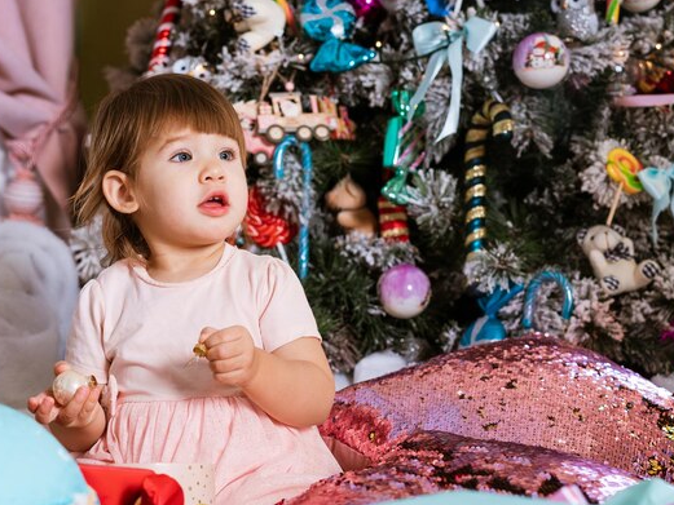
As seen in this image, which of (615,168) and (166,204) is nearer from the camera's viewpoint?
(166,204)

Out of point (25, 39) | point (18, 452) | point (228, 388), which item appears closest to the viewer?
point (18, 452)

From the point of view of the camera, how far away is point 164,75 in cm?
100

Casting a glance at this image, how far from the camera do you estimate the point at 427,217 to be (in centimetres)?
163

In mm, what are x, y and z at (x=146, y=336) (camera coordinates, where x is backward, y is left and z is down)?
(-921, 187, 83)

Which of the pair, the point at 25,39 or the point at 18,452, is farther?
the point at 25,39

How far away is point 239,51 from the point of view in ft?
5.43

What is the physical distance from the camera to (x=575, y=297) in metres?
1.58

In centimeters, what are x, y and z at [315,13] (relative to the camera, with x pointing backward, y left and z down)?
(-165, 4, -42)

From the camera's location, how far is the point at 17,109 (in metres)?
1.88

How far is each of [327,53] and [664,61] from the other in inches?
22.9

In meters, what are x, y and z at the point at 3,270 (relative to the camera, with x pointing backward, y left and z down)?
(-1.80, 0.64, 0.03)

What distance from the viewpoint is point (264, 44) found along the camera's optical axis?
1.66 metres

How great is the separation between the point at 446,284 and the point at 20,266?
82 centimetres

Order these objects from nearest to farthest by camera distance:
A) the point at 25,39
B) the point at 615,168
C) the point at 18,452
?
1. the point at 18,452
2. the point at 615,168
3. the point at 25,39

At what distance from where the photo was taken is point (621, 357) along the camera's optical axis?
64.9 inches

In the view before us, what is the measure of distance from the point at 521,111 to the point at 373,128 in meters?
0.29

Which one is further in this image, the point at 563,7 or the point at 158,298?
the point at 563,7

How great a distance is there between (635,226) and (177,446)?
1.08 meters

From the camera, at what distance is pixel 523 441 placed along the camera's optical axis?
0.98 m

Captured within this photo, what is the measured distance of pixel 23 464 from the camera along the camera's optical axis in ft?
1.80

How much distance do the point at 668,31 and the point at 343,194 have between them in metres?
0.63

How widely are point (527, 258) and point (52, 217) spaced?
42.3 inches
